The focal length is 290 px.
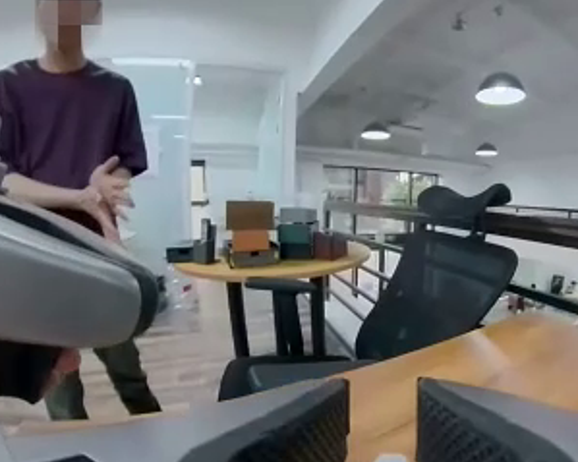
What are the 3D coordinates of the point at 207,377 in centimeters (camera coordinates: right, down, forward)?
(-58.5, 97.2, 193.0)

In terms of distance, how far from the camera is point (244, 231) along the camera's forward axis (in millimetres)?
1208

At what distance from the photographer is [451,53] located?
3383 mm

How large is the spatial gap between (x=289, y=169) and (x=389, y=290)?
7.332 feet

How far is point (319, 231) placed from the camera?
4.223 feet

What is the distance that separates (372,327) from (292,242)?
1.610ft

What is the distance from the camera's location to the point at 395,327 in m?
0.901

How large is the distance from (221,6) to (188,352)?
3183 mm

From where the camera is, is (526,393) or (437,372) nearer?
(526,393)

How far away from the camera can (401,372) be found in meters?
0.419

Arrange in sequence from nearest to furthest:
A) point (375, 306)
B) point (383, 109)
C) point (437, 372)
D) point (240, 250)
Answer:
point (437, 372) → point (375, 306) → point (240, 250) → point (383, 109)

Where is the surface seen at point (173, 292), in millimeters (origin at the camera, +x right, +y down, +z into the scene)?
(-1242, 638, 3163)

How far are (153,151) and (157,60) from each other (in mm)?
887

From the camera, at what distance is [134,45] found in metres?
2.678

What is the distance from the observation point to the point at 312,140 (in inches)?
213.29

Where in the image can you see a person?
(68, 153)

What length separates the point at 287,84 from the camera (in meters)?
2.891

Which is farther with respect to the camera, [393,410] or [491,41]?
[491,41]
